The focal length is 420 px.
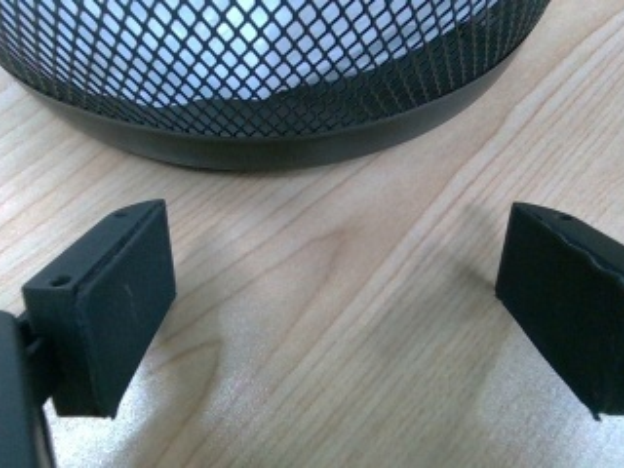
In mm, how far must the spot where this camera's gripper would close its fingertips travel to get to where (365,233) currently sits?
38

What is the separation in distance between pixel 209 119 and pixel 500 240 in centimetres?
10.5

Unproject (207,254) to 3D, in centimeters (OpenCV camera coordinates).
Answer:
(-3.6, 0.7, 14.5)

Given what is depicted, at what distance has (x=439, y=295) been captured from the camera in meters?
0.14

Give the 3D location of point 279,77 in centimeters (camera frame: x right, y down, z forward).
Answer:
(-0.9, -4.2, 11.4)

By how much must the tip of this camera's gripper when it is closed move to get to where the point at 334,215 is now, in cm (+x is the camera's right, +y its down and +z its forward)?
(-0.1, -0.9, 3.9)

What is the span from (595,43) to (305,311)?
17.4 centimetres

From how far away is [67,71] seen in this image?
11.7 centimetres

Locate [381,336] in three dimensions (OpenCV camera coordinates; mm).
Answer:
(22, 32, 133)

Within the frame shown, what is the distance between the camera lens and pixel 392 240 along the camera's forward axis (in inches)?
5.79

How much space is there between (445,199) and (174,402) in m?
0.11

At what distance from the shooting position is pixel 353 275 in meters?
0.14

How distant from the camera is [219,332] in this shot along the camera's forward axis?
5.26 inches

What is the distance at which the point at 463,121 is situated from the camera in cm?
16.7

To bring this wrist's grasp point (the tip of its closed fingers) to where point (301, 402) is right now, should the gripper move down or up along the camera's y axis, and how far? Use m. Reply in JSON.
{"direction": "down", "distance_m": 0.048}

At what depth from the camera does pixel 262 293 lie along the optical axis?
13.9cm

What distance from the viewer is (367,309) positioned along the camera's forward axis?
137 millimetres

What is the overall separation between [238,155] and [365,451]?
0.10m

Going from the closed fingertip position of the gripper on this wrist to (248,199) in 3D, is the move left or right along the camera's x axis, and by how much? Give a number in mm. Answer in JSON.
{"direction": "left", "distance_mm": 32}

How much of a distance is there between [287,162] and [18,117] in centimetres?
11.6

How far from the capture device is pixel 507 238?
109 millimetres

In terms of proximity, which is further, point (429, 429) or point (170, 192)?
point (170, 192)

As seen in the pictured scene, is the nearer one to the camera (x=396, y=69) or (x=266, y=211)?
(x=396, y=69)

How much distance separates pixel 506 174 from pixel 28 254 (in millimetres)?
174
